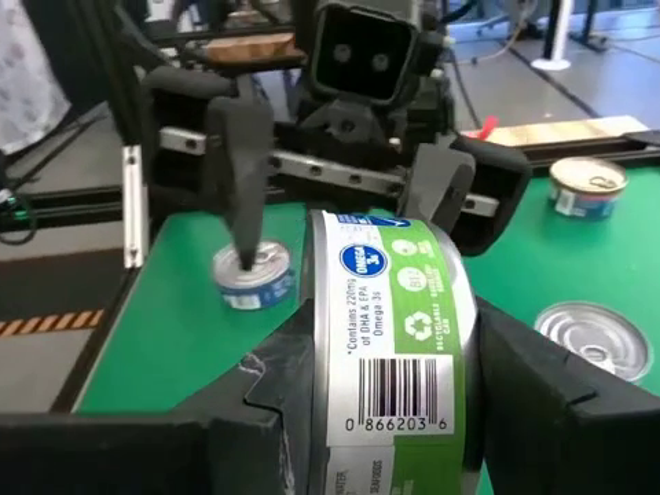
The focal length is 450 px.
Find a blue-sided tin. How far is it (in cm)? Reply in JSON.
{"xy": [253, 289], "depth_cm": 44.0}
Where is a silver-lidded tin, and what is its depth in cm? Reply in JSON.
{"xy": [583, 325], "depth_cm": 36.9}
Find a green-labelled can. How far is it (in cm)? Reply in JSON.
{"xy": [396, 403], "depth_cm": 8.0}
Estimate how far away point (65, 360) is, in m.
1.49
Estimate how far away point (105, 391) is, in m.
0.39
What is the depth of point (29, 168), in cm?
269.7
